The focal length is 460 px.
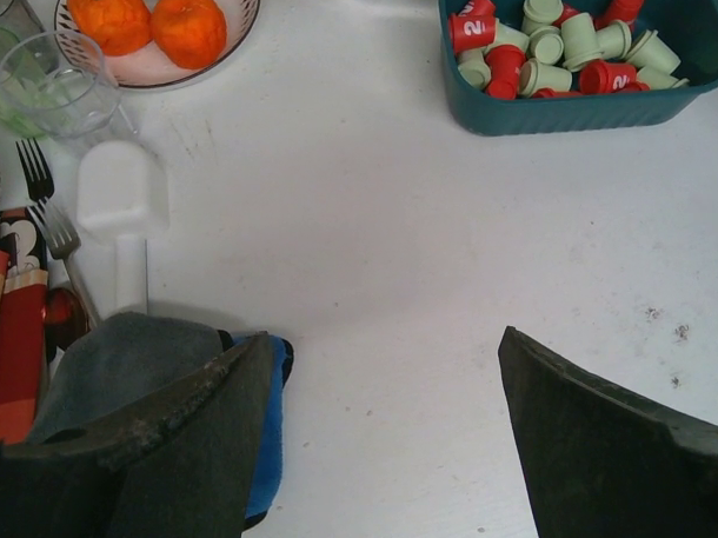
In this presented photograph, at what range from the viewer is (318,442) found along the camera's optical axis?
0.356 metres

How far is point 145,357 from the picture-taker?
1.114 ft

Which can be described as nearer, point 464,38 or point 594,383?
point 594,383

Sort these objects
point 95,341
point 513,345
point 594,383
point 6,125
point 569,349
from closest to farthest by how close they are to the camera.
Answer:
1. point 594,383
2. point 513,345
3. point 95,341
4. point 569,349
5. point 6,125

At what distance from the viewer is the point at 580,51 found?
0.424m

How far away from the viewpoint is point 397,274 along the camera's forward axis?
1.304 ft

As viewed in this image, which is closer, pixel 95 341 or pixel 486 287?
pixel 95 341

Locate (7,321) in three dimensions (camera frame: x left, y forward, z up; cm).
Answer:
(28.6, 36.9, -4.3)

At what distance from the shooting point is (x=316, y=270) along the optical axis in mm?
400

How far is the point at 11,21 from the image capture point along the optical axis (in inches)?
16.06

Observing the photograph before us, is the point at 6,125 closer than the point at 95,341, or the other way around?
the point at 95,341

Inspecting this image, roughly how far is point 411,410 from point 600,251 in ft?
0.706

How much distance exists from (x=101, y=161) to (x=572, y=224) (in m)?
0.415

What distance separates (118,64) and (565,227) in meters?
0.461

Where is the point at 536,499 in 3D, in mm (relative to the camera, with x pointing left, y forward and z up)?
(-41, 105, -53)

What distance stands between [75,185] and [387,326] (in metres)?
0.323

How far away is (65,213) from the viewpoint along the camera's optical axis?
42.4cm

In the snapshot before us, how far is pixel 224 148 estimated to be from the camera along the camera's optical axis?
17.41 inches

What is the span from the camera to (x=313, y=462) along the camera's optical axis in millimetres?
351

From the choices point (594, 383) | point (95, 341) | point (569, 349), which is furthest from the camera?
point (569, 349)

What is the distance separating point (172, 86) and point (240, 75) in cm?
6.9

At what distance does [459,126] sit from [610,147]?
5.62 inches

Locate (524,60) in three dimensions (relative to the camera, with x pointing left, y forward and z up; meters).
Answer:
(-0.158, 0.439, 0.199)
